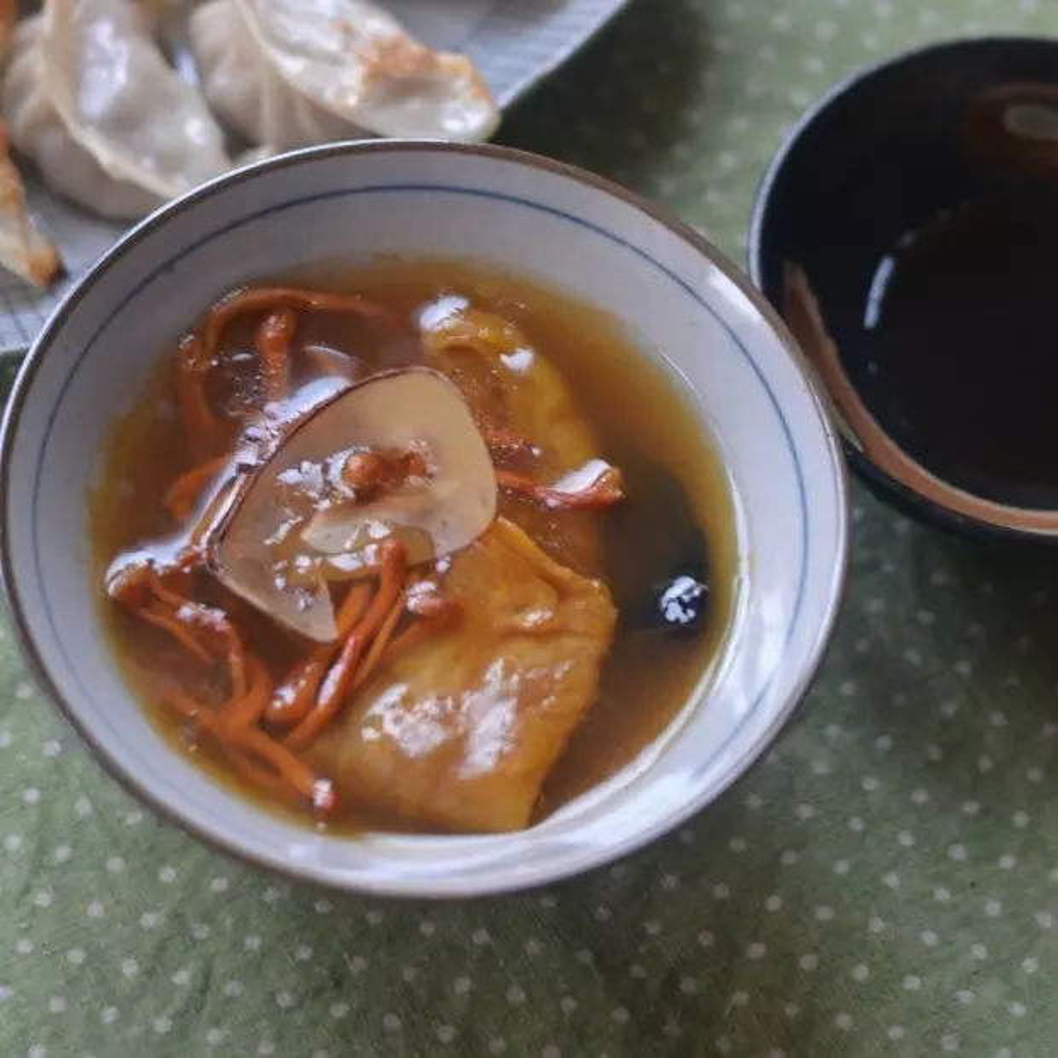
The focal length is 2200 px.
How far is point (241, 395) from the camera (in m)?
0.311
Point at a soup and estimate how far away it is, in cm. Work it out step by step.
Location: (413, 548)
Opposite edges: (91, 517), (736, 579)
Size in the image = √((736 - 91)² + (579 - 517)²) = 648 px
Actual size ≈ 8.9 cm
Distance = focal length × actual size / size in the image = 2200 × 8.9 / 648 = 30.2 cm
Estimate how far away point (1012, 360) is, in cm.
35.1
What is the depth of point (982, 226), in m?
0.369
